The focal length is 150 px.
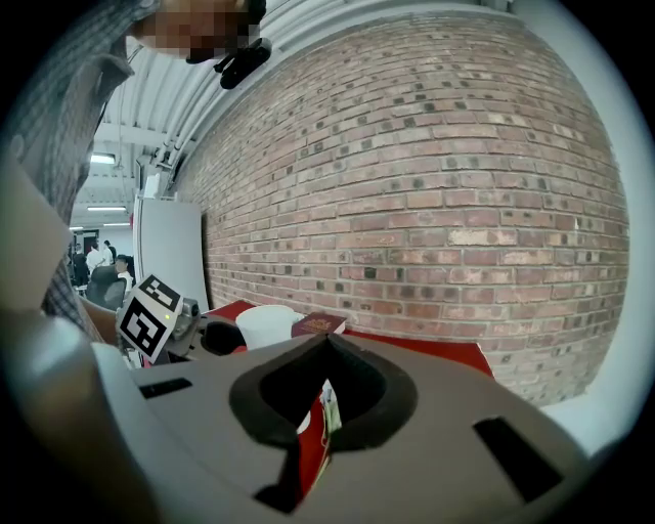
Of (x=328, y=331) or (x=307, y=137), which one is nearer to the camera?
(x=328, y=331)

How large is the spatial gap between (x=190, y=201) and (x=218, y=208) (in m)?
0.92

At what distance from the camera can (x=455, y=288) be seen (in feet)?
1.28

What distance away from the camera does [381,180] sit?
1.544 ft

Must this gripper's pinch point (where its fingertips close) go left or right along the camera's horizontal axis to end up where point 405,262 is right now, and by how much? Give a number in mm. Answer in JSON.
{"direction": "right", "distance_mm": 261}

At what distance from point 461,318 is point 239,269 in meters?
1.12

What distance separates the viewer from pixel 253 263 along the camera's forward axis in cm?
84.0

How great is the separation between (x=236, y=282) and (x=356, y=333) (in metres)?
0.83

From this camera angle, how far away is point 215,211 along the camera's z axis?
1.06 m

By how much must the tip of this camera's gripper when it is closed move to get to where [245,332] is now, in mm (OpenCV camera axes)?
(-99, 40, 73)

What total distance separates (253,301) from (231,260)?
0.33 meters

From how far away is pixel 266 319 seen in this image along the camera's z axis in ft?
0.65

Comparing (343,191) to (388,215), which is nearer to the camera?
(388,215)

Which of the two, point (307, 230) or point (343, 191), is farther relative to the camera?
point (307, 230)

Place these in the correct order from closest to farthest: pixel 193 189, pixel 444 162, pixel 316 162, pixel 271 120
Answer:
pixel 444 162 → pixel 316 162 → pixel 271 120 → pixel 193 189

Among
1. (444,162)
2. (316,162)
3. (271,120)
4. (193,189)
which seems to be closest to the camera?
(444,162)

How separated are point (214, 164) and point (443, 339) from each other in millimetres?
1890

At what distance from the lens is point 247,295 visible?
0.91 m

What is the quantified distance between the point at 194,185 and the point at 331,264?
188.4 cm

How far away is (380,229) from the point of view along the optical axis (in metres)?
0.49

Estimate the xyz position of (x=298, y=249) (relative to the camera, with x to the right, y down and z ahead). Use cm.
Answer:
(-12.1, -5.0, 66.7)

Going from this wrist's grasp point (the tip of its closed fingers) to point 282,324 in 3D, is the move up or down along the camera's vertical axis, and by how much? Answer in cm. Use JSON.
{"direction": "down", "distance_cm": 3.2}

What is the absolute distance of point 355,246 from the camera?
0.54m

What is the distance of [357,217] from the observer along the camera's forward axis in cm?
52.5

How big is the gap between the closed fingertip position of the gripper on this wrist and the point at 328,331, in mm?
395

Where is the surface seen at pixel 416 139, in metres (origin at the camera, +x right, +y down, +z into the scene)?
(0.297, -0.400, 0.393)

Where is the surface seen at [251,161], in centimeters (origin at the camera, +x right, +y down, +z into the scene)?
(-45.3, -60.3, 79.4)
